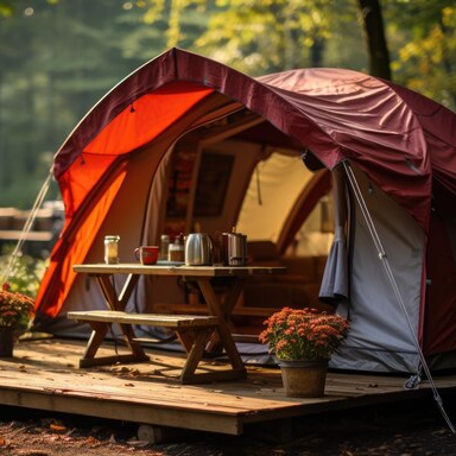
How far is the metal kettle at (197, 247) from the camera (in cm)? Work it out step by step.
Endpoints: (198, 232), (198, 266)
Physical size ~ 23.6 cm
Size in pixels = 266 - 232 = 34 px
Focal length ~ 1050 px
Depth = focal length * physical size / size in pixels = 1050 * 23.6 / 34 = 728.8 cm
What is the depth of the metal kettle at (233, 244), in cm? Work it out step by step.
Endpoints: (234, 227), (239, 266)
Physical size ~ 27.2 cm
Size in pixels = sqrt((239 - 234)**2 + (266 - 227)**2) = 39 px
Depth = focal length * physical size / size in pixels = 1050 * 27.2 / 39 = 732.3 cm
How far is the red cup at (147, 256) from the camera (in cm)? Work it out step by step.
Endpoints: (134, 253), (159, 253)
Physical size ~ 19.0 cm
Size in pixels = 159 - 134 = 25 px
Depth = focal length * physical size / size in pixels = 1050 * 19.0 / 25 = 798.0 cm
